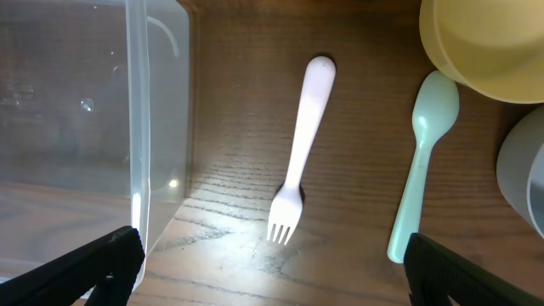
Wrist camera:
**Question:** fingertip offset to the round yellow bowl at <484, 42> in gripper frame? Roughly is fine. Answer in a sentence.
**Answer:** It's 6 in to the right, 2 in up and 6 in forward.

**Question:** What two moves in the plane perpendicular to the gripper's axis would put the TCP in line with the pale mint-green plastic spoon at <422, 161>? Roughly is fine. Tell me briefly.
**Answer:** Go 5 in to the right and 1 in down.

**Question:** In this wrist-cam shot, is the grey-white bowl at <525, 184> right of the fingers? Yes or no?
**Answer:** Yes

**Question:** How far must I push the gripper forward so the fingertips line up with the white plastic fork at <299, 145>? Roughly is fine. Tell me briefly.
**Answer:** The white plastic fork at <299, 145>: 5 in.

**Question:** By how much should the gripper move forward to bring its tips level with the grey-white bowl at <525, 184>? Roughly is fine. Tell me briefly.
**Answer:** 3 in forward.

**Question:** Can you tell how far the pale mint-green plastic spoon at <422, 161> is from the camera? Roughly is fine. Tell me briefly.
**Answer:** I'd say 8 in.

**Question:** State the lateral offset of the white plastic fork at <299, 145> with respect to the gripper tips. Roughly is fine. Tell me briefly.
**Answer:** Looks like 1 in to the right.

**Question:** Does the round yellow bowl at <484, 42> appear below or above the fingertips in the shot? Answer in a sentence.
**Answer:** In the shot, the round yellow bowl at <484, 42> is above the fingertips.

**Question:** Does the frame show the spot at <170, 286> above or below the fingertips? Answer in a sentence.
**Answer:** The spot at <170, 286> appears below the fingertips in the frame.

